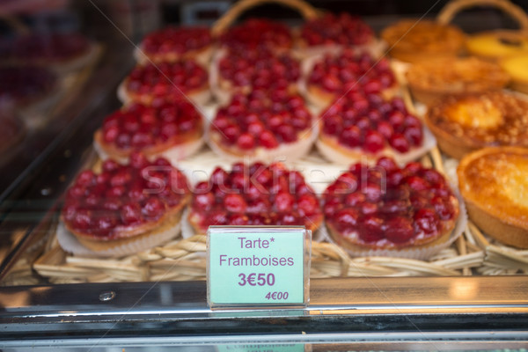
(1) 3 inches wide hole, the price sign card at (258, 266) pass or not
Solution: yes
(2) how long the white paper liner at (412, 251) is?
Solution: around 4.0 inches
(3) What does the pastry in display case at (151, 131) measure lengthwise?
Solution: around 4.1 inches
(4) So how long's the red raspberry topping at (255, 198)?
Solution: around 3.7 inches
